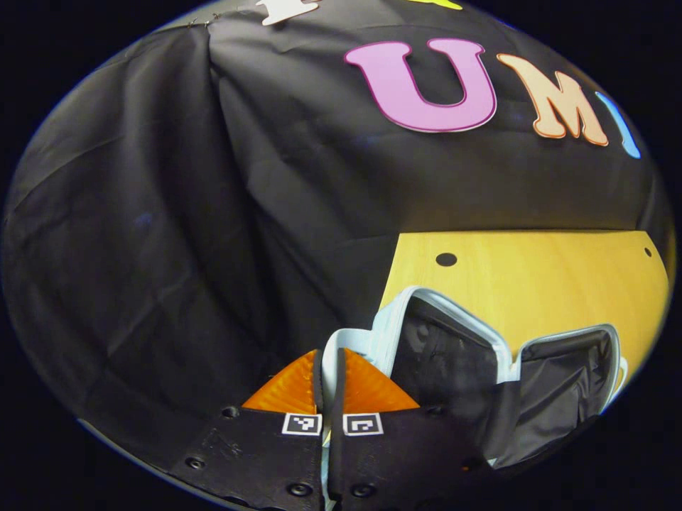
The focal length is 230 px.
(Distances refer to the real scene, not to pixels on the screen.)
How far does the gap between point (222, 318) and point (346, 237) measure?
1.445 ft

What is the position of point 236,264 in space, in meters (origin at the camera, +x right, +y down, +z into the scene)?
(-0.269, 0.026, 0.543)

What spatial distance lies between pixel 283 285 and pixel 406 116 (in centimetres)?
63.3

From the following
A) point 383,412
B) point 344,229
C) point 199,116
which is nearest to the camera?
point 383,412

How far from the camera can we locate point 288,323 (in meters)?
0.686

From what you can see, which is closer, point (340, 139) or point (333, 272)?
point (340, 139)

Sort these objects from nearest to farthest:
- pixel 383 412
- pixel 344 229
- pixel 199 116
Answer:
1. pixel 383 412
2. pixel 199 116
3. pixel 344 229

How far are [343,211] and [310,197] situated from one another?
10.7cm

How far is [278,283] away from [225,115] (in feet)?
1.957

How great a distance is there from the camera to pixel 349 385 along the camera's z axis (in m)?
0.093

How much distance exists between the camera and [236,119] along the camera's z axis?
1.538 ft

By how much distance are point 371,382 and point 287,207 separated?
60.4 centimetres

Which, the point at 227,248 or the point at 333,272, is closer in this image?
the point at 227,248

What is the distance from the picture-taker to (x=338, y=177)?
23.09 inches

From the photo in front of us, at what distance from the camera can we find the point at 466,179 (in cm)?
49.9

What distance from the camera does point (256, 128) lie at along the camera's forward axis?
496 millimetres

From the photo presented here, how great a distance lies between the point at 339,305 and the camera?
794mm

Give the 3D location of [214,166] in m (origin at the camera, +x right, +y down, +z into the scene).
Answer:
(-0.316, -0.257, 0.466)

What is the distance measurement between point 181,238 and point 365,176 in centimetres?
49.9

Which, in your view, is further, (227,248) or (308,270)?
(308,270)

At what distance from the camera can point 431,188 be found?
1.821ft

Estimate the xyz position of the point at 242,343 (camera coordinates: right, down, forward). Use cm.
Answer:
(-26.3, 26.8, 52.9)

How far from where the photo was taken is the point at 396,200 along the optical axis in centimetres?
60.9
